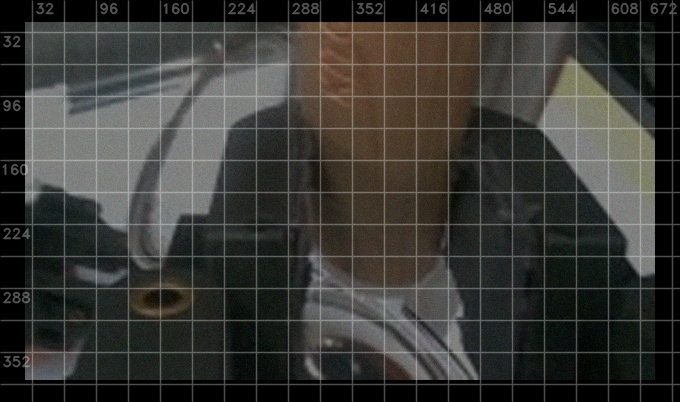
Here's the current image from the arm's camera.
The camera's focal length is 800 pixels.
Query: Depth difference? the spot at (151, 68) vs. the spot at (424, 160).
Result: Roughly 128.9cm
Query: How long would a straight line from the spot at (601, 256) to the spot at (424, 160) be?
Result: Roughly 2.7cm
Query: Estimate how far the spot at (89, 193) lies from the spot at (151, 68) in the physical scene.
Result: Roughly 97.2cm
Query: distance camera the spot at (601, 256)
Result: Roughly 7.6cm
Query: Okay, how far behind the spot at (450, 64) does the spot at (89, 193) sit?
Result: Roughly 37.0cm
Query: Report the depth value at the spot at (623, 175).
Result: Roughly 51.6cm
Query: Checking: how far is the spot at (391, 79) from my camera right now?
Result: Roughly 8.9cm
